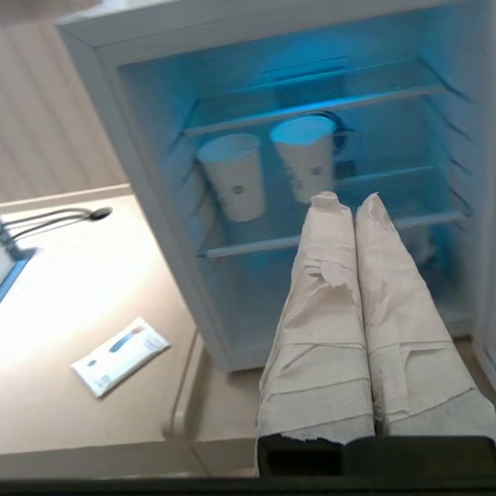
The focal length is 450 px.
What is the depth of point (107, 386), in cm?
64.9
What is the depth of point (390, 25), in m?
0.562
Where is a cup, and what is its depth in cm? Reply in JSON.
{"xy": [230, 153], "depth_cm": 51.8}
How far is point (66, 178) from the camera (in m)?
1.138
